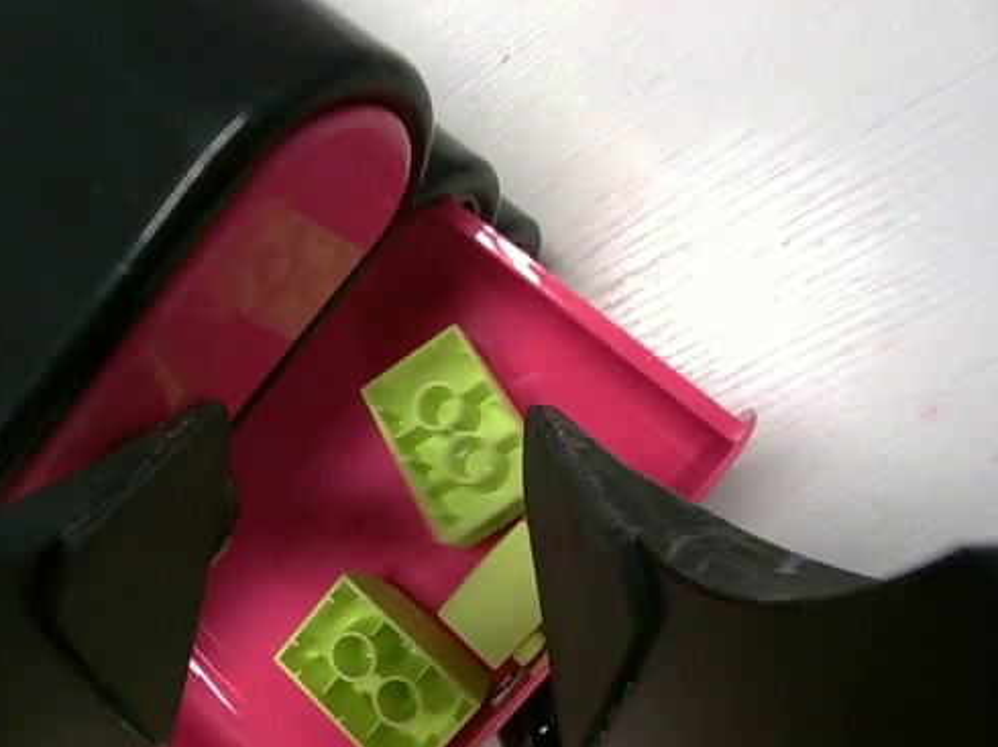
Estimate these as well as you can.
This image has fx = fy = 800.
**what sideways move puts the gripper in line with the green lego seen at x=453, y=430 (millimeters)? Answer in a sentence.**
The left/right gap between the gripper fingers and the green lego seen at x=453, y=430 measures 19 millimetres to the right.

**Question for the scene: gripper goes 10 millimetres ahead in its facing direction — is the green lego seen at x=453, y=430 still beyond it? True or false?**
True.

